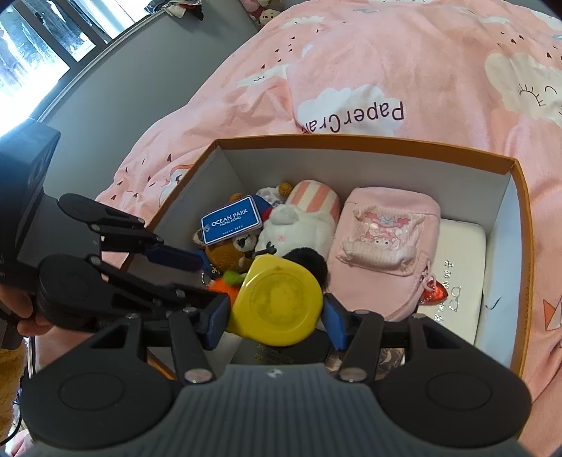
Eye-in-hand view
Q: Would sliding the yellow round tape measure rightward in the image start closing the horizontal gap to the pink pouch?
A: yes
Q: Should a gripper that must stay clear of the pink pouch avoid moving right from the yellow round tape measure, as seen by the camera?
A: yes
